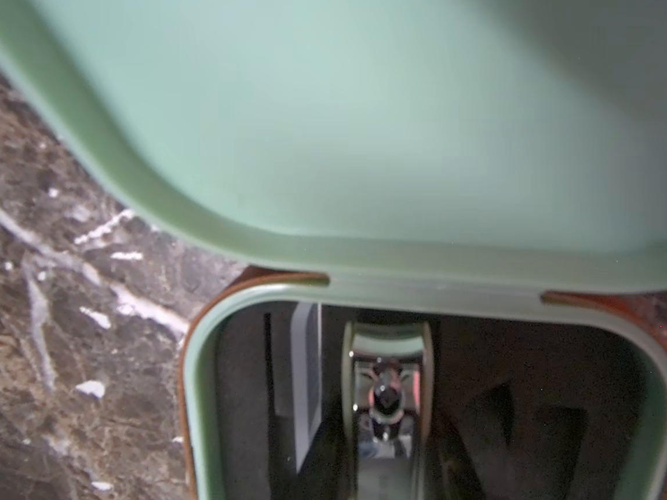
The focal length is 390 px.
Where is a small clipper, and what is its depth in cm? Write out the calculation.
Position in the image: (387, 360)
Opposite edges: (346, 438), (427, 438)
Span in pixels = 427 − 346 = 81 px
Real span ≈ 1.8 cm
Distance = focal length × real span ÷ span in pixels = 390 × 1.8 ÷ 81 = 8.7 cm
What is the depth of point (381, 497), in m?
0.09
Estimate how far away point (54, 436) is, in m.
0.12
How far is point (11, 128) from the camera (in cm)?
9.2
